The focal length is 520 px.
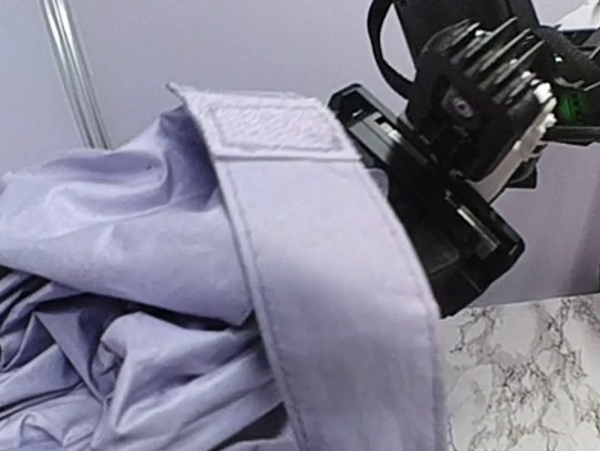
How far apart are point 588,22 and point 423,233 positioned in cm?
22.9

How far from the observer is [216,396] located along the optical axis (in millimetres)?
79

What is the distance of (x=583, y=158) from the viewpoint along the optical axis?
23.34 inches

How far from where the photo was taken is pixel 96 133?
0.825 m

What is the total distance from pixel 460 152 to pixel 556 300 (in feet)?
1.742

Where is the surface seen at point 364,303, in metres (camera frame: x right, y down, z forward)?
(0.010, 0.012, 0.080)

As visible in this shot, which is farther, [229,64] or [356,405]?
[229,64]

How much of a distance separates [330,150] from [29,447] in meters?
0.084

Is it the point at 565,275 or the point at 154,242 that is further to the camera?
the point at 565,275

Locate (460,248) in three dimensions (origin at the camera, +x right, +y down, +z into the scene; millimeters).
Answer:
(61, 8, 190)

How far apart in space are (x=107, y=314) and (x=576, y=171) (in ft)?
2.142

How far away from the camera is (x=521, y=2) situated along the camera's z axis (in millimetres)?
236

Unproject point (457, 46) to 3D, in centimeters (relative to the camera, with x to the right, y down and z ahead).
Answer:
(4.2, -5.0, 13.2)

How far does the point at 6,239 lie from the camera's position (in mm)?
84

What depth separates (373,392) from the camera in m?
0.083

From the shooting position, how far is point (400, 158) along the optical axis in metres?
0.196

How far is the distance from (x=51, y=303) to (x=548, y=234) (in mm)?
675

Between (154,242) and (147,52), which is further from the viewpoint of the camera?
(147,52)

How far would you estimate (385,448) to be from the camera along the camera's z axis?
8.5 cm

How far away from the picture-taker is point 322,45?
662mm

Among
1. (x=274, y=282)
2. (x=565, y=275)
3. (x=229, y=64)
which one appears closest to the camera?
(x=274, y=282)

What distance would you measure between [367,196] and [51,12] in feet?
2.858

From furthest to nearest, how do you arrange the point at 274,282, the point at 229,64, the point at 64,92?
the point at 64,92
the point at 229,64
the point at 274,282
